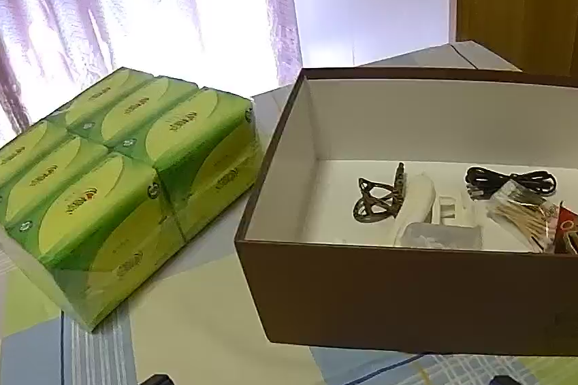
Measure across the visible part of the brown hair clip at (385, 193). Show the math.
Real size ≈ 5.2 cm
Endpoints: (356, 202), (405, 187)
Apparent size = √((405 - 356)² + (202 - 187)²) = 51 px
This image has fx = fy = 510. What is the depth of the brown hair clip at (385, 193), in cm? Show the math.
Depth = focal length · real size / apparent size = 510 · 5.2 / 51 = 52.0 cm
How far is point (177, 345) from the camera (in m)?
0.424
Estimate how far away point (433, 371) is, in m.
0.388
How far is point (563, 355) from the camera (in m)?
0.378
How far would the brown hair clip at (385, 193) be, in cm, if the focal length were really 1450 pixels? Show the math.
Depth = focal length · real size / apparent size = 1450 · 5.2 / 51 = 147.8 cm
